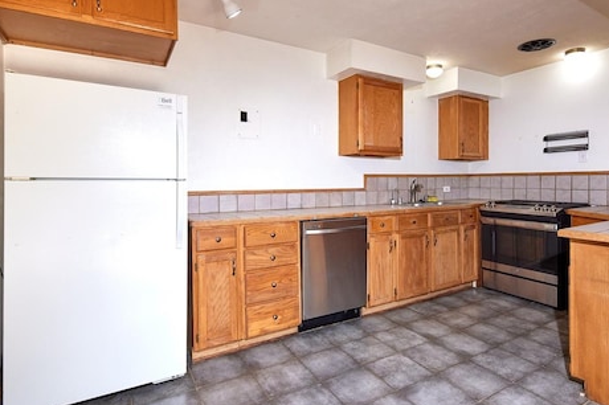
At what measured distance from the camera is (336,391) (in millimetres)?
2029

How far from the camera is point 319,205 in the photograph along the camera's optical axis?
11.8 feet

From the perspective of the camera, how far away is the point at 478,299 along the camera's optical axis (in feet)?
11.3

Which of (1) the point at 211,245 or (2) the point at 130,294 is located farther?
(1) the point at 211,245

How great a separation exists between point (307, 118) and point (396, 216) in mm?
1255

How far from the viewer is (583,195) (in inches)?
141

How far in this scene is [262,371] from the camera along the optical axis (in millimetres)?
2298

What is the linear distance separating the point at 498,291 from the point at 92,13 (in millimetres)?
4016

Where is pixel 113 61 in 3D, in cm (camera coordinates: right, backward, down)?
(-134, -276, -99)

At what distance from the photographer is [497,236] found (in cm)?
367

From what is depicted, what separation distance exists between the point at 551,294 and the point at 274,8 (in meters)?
3.32

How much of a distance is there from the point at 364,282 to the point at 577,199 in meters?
2.48

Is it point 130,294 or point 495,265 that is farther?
point 495,265

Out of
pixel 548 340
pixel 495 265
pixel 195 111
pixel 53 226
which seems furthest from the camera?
pixel 495 265

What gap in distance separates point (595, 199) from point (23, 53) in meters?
4.85

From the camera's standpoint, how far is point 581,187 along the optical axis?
3.58 metres

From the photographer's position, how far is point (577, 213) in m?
2.99

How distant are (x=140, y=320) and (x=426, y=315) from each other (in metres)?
2.24

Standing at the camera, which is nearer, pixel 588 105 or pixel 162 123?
pixel 162 123

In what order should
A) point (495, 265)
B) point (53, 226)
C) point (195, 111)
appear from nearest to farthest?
point (53, 226), point (195, 111), point (495, 265)

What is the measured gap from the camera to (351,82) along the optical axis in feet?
11.7

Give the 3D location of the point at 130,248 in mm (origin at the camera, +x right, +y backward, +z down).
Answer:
(-939, -2082, 254)

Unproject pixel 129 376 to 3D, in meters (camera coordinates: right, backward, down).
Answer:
(-0.96, -2.08, 0.96)
